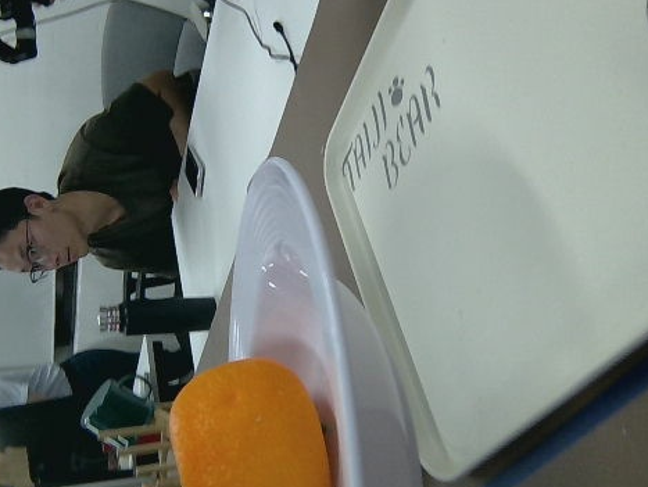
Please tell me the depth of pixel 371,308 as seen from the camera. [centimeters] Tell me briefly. It's about 45.4 centimetres away.
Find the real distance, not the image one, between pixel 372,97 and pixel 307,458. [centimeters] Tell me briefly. 31.6 centimetres or so.
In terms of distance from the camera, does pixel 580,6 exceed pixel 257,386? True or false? true
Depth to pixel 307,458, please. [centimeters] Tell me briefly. It's 21.1 centimetres away.
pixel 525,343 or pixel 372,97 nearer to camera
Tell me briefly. Pixel 525,343, I think.
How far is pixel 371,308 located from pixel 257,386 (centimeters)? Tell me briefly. Straight line: 24.3 centimetres.
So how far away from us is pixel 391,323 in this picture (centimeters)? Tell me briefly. Looks like 44.0 centimetres.
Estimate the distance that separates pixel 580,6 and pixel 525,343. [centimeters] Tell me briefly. 16.1 centimetres
